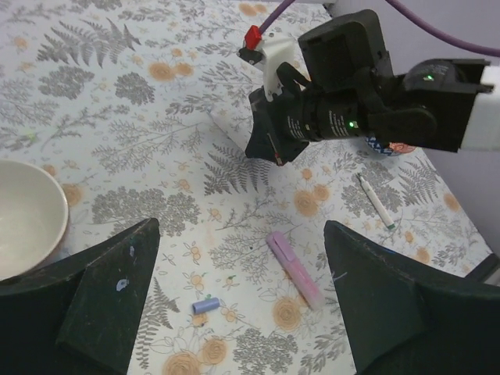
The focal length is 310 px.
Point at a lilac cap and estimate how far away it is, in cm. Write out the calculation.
Position in the image: (205, 305)
Edge pixels: (192, 310), (220, 301)
Size in the image = sqrt((220 - 192)^2 + (310 - 301)^2) = 29 px
Real size ≈ 3.5 cm
Distance = focal length * real size / size in the image = 310 * 3.5 / 29 = 37.4 cm
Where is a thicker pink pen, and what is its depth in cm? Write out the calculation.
Position in the image: (295, 268)
Edge pixels: (271, 233), (319, 307)
Size in the image = sqrt((319 - 271)^2 + (307 - 233)^2) = 88 px
Real size ≈ 11.9 cm
Distance = focal length * real size / size in the image = 310 * 11.9 / 88 = 41.9 cm
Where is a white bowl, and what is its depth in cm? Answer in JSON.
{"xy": [27, 214], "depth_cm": 31.5}
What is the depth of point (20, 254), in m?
0.311
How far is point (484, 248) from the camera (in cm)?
61.1
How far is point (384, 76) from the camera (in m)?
0.287
